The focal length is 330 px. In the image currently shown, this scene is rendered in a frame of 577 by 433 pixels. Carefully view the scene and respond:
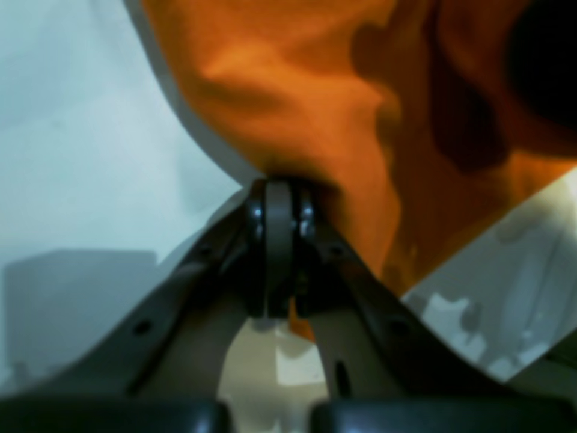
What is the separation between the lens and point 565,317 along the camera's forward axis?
0.185 meters

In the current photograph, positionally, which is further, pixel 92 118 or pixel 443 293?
pixel 443 293

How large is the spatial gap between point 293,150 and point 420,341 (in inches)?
2.66

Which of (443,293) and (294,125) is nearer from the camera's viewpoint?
(294,125)

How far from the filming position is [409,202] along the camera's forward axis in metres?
0.139

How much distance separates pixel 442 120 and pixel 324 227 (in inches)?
3.14

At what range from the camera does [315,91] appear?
0.376ft

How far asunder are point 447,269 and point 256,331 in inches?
3.61

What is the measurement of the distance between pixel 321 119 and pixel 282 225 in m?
0.042

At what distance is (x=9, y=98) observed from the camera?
9.1 cm

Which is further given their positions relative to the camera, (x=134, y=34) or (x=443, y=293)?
(x=443, y=293)

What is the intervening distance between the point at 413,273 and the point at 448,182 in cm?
4.2

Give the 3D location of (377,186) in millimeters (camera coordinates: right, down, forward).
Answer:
(34, -11, 126)

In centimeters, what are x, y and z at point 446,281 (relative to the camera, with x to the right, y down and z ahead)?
(7.4, 3.1, 15.5)

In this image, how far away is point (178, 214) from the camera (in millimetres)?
112

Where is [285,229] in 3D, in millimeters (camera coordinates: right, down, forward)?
(-1, 4, 94)

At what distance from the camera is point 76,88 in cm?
9.6

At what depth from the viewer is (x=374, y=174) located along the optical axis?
124 millimetres

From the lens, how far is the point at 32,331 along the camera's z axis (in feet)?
0.338

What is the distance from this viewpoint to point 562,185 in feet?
0.547

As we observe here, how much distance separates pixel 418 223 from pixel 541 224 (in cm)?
7.6
